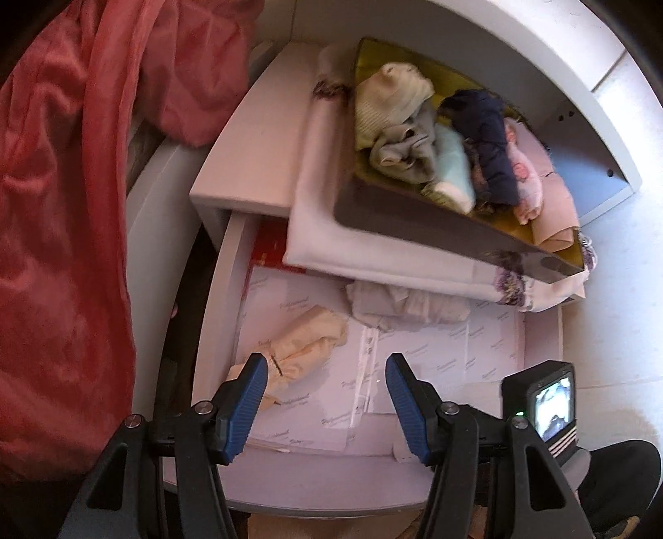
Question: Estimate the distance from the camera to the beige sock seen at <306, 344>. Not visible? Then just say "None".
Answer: 23.8 cm

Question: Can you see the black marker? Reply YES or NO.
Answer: NO

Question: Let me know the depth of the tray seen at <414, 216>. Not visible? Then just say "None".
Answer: 15.6 cm

